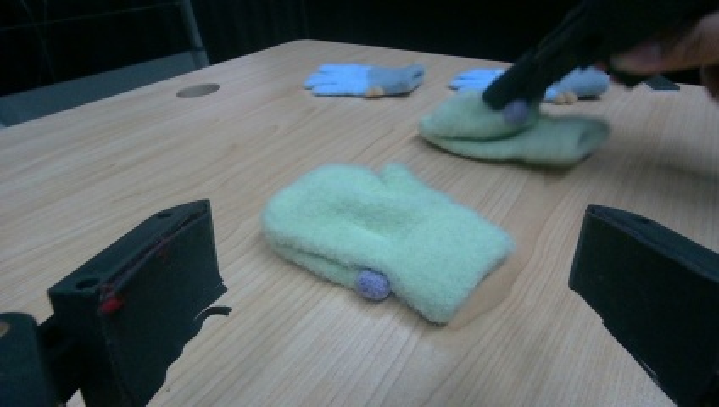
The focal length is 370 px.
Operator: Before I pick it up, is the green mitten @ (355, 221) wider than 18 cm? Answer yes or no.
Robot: no
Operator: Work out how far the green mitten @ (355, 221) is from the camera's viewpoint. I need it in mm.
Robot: Looks like 181 mm.
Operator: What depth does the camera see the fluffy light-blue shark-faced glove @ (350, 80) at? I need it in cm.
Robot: Depth: 39.3 cm.
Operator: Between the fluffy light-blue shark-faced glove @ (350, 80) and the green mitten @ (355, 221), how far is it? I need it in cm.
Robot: I get 25.4 cm.
